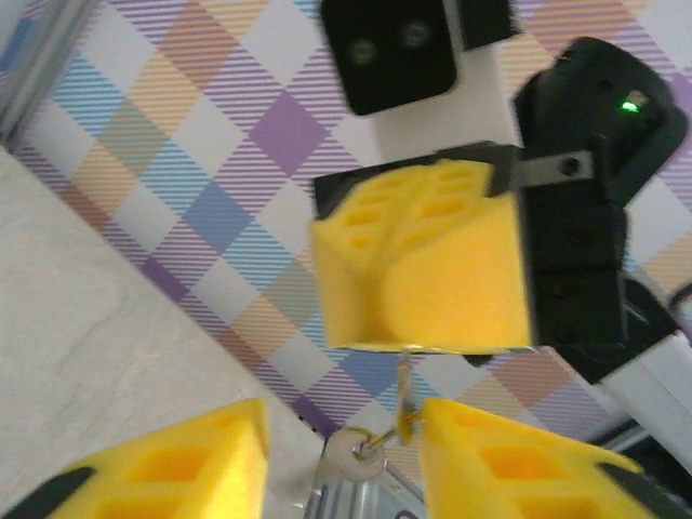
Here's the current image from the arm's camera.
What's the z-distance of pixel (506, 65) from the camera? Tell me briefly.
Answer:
The image puts pixel (506, 65) at a depth of 53.4 centimetres.
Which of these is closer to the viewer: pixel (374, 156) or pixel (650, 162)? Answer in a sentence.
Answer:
Measured from the camera, the closer of pixel (374, 156) and pixel (650, 162) is pixel (650, 162).
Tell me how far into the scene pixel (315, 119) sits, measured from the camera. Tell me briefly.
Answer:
Pixel (315, 119) is at a depth of 60.2 centimetres.
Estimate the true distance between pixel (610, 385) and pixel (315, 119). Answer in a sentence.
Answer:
Taking depth into account, pixel (610, 385) and pixel (315, 119) are 48.7 centimetres apart.
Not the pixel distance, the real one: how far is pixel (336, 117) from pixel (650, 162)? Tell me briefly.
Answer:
As the crow flies, pixel (336, 117) to pixel (650, 162) is 45.0 centimetres.
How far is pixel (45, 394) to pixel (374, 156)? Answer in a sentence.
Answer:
The segment joining pixel (45, 394) and pixel (374, 156) has a length of 48.1 centimetres.
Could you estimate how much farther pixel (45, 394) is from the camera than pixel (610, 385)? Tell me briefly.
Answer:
The range offset of pixel (45, 394) beyond pixel (610, 385) is 16.8 centimetres.
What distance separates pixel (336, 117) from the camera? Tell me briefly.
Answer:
Judging by eye, pixel (336, 117) is 59.6 centimetres from the camera.
